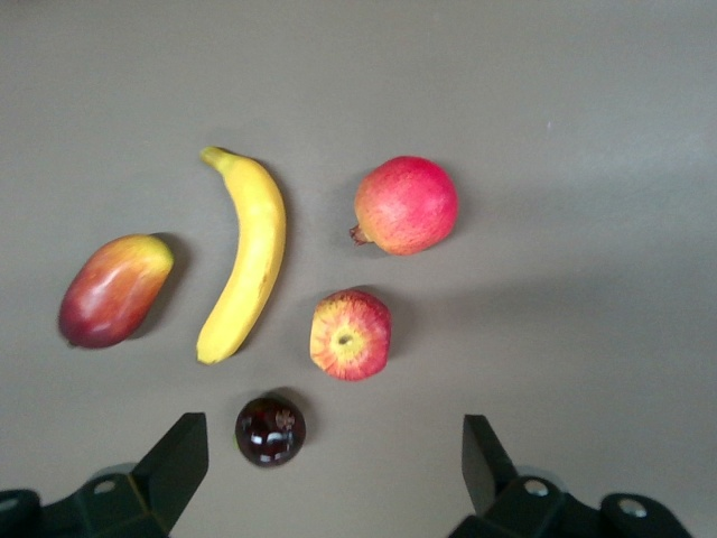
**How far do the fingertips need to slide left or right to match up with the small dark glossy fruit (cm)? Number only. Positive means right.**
-6.5

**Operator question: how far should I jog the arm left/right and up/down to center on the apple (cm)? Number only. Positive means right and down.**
+0.1, -0.1

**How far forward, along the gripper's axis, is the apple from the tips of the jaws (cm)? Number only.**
16.9

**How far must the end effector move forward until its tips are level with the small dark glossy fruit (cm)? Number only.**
19.0

